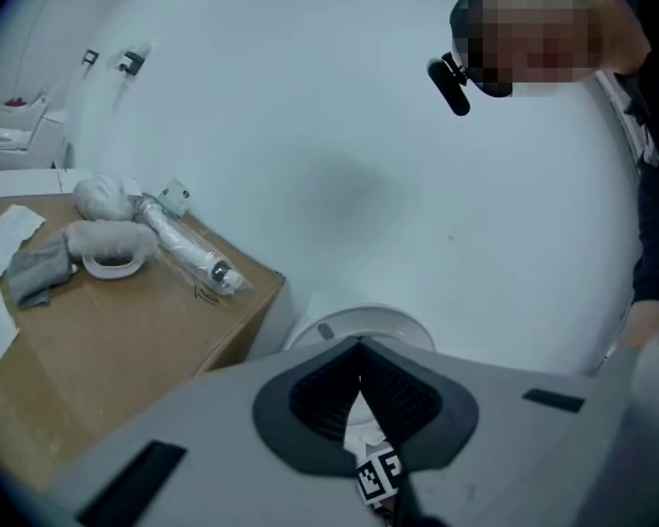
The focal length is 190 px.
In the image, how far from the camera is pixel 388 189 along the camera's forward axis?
1.610 feet

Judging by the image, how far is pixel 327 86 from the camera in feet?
1.384

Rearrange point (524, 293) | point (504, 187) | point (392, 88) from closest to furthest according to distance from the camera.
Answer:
1. point (392, 88)
2. point (504, 187)
3. point (524, 293)

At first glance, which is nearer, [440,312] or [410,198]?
[410,198]

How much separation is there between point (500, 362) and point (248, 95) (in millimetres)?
1521

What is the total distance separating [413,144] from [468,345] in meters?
0.791

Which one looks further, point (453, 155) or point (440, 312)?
point (440, 312)

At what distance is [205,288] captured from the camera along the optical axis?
0.381 m

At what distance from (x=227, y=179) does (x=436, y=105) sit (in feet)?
2.305

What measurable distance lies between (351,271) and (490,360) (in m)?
0.805

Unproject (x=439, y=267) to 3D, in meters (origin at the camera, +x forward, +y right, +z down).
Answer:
(0.540, 0.353, 0.019)

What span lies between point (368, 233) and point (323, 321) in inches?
11.66

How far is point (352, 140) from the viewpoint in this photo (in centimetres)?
46.3

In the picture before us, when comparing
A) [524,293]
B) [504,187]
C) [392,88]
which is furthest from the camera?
[524,293]

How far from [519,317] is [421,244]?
0.626 metres

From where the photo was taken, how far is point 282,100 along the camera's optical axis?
444 mm

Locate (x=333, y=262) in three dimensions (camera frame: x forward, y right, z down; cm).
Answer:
(56.4, 1.1, -0.2)

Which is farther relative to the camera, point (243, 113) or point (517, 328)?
point (517, 328)

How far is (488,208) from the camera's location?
470 mm

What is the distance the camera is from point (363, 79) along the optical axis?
0.404 m

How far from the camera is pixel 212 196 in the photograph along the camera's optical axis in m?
0.541

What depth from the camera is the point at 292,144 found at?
1.576 feet

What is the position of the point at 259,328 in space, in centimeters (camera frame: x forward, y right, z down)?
(50.4, -19.8, 18.1)
